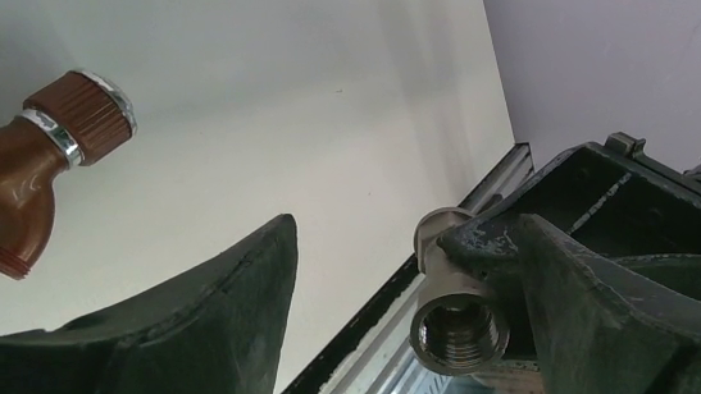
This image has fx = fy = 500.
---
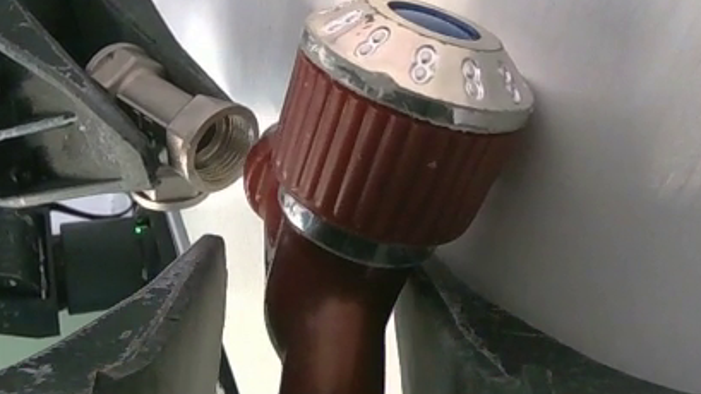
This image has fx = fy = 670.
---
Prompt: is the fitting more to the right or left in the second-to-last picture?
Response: right

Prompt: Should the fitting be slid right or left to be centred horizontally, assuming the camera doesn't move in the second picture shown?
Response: right

